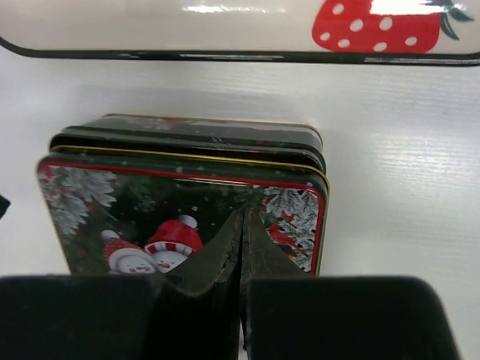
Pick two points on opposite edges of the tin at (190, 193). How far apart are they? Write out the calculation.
True size: about 16.3 cm
Edges: (43, 193), (328, 194)
Size in pixels = sqrt((328 - 43)^2 + (194 - 193)^2) = 285 px
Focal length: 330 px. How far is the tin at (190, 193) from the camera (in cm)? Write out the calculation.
Distance = focal length * true size / size in pixels = 330 * 16.3 / 285 = 18.9 cm
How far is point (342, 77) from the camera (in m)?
0.208
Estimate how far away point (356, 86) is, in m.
0.209
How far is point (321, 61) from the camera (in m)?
0.194
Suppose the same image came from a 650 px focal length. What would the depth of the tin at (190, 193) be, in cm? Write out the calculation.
Distance = focal length * true size / size in pixels = 650 * 16.3 / 285 = 37.2 cm
